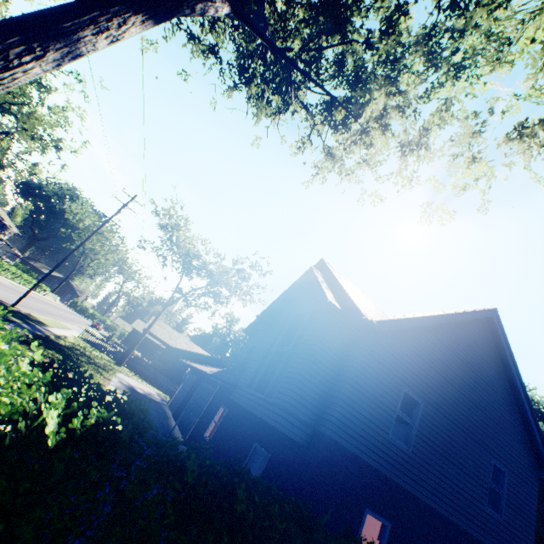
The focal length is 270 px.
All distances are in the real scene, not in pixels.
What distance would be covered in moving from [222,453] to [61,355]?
37.7 ft

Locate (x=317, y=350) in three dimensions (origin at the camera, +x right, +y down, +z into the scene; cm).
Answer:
(140, 242, 837)

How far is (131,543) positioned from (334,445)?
20.0 feet

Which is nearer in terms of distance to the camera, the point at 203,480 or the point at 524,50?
the point at 203,480

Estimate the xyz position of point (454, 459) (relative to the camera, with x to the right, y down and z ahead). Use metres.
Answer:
(6.13, 6.30, 9.15)

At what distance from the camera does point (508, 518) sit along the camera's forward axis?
9672mm

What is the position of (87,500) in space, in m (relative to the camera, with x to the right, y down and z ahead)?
(-1.67, 2.07, 2.47)

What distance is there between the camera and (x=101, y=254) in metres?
69.8

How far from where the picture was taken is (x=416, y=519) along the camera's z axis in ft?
26.2

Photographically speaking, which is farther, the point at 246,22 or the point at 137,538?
the point at 246,22

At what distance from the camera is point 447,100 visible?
6.26 meters

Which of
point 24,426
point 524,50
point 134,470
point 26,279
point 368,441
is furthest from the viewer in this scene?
point 26,279

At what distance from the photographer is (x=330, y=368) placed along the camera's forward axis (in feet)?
27.7

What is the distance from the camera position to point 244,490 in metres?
3.13

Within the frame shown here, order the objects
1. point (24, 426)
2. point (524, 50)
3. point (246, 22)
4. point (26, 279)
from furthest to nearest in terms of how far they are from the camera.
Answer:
1. point (26, 279)
2. point (524, 50)
3. point (246, 22)
4. point (24, 426)

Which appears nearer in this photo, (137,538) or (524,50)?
(137,538)

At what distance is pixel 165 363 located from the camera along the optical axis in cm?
3997

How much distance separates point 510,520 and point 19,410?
15.1 metres

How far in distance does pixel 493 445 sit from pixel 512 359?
343cm

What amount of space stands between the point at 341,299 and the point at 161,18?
8.87m

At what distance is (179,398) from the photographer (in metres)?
21.4

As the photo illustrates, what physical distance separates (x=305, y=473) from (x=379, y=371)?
3.59 m

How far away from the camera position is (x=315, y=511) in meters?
6.74
